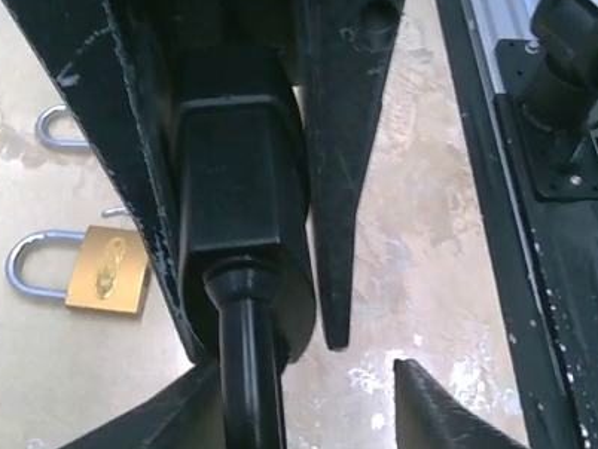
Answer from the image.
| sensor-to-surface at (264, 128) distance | 11.5 cm. |
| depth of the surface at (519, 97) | 55.0 cm. |
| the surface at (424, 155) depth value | 52.4 cm. |
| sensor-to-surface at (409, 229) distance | 47.9 cm. |
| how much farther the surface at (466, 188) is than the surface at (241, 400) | 41.0 cm. |
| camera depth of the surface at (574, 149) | 51.6 cm. |
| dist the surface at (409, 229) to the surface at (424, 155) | 8.4 cm. |
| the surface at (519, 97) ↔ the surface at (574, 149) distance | 7.5 cm. |
